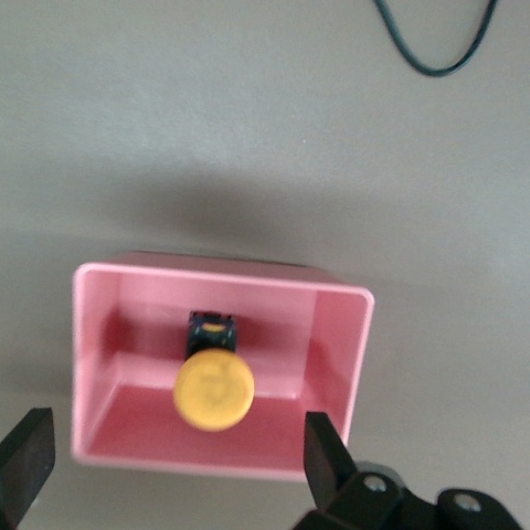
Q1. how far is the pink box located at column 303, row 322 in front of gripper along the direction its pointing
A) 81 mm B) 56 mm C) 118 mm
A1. C)

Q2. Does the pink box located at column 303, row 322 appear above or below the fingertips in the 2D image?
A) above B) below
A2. A)

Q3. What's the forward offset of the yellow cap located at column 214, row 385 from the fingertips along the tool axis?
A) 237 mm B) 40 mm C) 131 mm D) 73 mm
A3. B)

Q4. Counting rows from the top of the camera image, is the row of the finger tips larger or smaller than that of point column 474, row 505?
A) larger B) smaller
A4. B)

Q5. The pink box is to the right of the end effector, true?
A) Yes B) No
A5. A)

